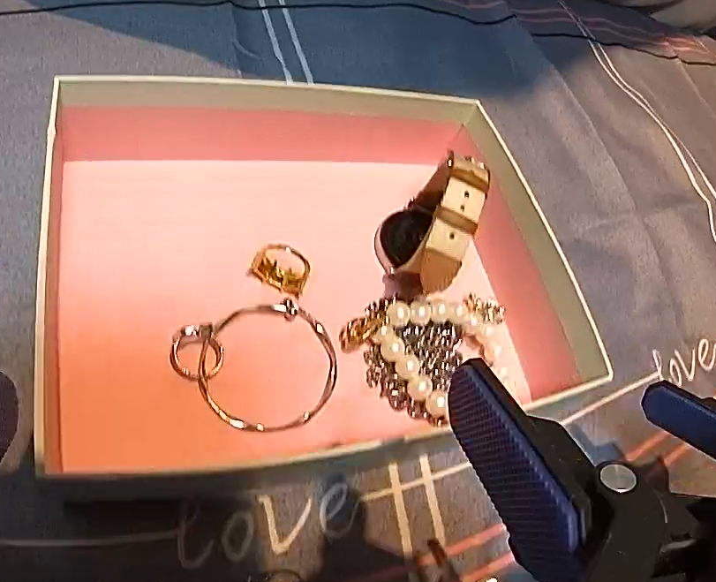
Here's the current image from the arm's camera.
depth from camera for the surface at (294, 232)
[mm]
239 millimeters
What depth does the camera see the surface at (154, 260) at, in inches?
8.1 inches
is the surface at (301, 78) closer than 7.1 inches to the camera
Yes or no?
no
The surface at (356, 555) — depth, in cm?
18.1 centimeters
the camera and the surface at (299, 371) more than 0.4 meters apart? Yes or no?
no
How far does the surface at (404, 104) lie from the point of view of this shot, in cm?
24.6 centimeters
